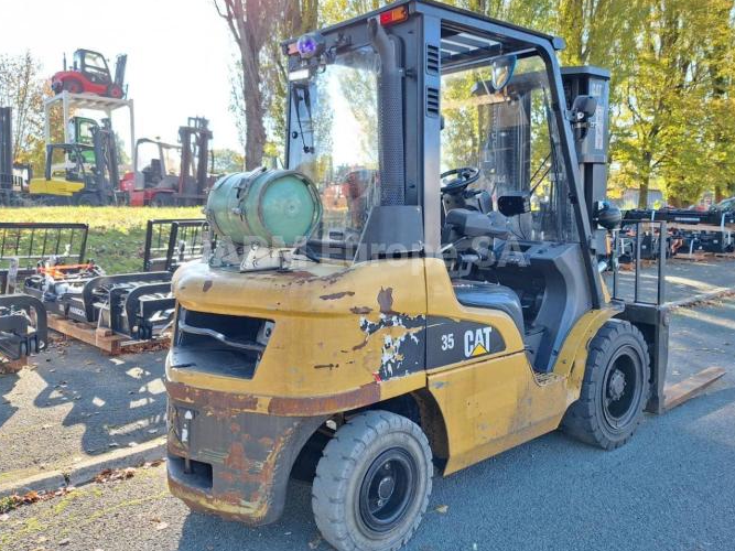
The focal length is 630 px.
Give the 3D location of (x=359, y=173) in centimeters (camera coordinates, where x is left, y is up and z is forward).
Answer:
(4, 59, 363)

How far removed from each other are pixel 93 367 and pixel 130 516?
325 centimetres

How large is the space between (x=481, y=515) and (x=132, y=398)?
3.32 m

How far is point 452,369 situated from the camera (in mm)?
3428

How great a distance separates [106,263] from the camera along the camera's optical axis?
10763mm

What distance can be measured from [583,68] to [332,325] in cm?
299

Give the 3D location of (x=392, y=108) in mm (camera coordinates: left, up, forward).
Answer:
(-133, 878, 3311)

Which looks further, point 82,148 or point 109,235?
point 82,148

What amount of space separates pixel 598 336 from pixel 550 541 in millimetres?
1626

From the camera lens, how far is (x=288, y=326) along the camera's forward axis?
2.96 metres

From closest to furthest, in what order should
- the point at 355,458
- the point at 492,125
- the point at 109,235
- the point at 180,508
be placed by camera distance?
the point at 355,458
the point at 180,508
the point at 492,125
the point at 109,235

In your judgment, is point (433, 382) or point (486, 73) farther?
point (486, 73)

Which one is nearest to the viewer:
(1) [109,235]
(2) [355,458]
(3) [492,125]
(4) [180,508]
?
(2) [355,458]

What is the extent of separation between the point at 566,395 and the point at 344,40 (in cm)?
267

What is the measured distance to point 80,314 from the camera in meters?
7.54

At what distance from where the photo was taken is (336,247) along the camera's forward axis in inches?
141

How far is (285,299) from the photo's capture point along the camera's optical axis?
9.65ft

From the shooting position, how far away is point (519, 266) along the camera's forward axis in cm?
454

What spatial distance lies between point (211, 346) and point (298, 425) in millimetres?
872

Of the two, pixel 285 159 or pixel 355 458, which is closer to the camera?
pixel 355 458

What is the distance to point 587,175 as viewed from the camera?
471cm

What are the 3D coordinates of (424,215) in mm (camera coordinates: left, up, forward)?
(-299, 315, 3316)

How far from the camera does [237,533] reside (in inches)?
139
